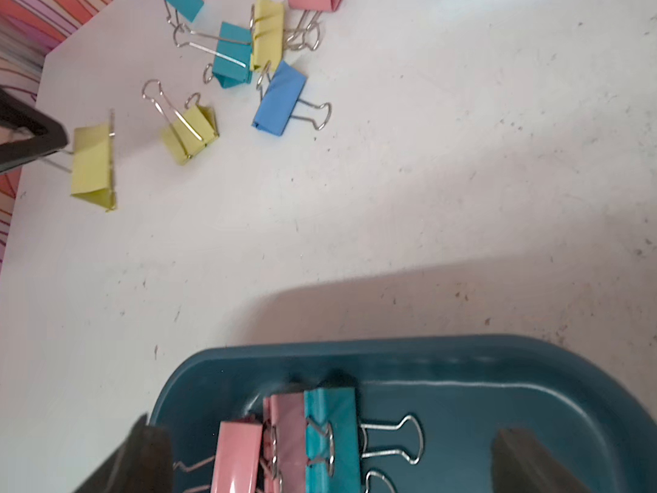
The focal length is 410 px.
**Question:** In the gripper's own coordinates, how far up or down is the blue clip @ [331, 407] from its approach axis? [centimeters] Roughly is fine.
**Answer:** The gripper's vertical error to the blue clip @ [331, 407], expressed in its own frame, is 10 cm down.

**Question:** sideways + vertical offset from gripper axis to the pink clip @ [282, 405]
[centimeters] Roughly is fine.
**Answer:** In the end effector's frame, pointing the fingers straight at the pink clip @ [282, 405] calls for a shift of 3 cm to the left and 11 cm down.

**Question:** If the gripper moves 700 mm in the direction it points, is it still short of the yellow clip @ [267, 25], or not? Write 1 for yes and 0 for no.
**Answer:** 0

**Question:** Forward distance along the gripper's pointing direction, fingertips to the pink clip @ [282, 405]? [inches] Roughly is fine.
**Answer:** Projected onto the approach axis, the distance from the fingertips to the pink clip @ [282, 405] comes to 4 in.

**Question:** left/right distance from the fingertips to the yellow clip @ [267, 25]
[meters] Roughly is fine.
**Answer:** I need to move sideways to line up with the yellow clip @ [267, 25], and the move is 0.06 m to the left.

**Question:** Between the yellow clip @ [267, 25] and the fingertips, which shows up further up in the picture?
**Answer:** The yellow clip @ [267, 25] is further up in the picture.

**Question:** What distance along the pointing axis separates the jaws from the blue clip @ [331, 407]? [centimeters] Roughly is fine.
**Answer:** The axial distance from the jaws to the blue clip @ [331, 407] is 10 cm.

